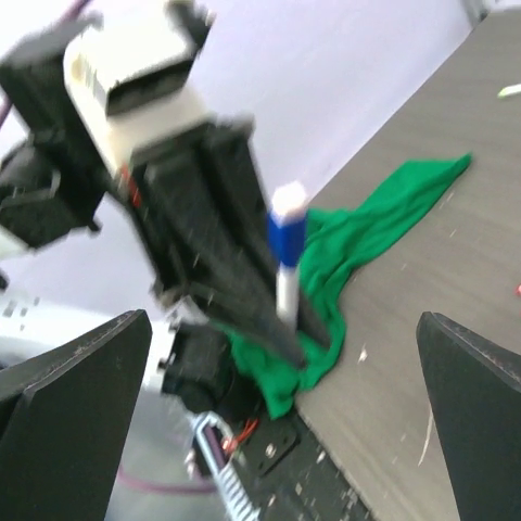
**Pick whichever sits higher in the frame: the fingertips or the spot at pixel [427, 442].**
the fingertips

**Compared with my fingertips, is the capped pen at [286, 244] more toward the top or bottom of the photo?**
top

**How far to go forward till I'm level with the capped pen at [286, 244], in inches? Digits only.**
1.8

